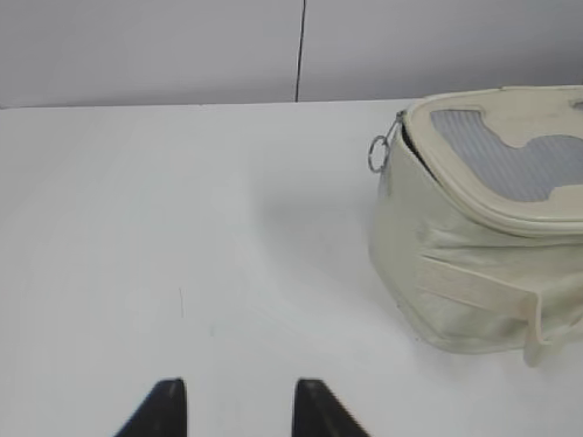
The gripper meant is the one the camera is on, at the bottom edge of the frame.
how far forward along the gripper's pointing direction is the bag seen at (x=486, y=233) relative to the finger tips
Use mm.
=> 258 mm ahead.
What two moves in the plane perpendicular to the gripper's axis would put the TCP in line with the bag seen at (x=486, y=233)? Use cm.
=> The gripper should go 16.4 cm right and 4.1 cm down.
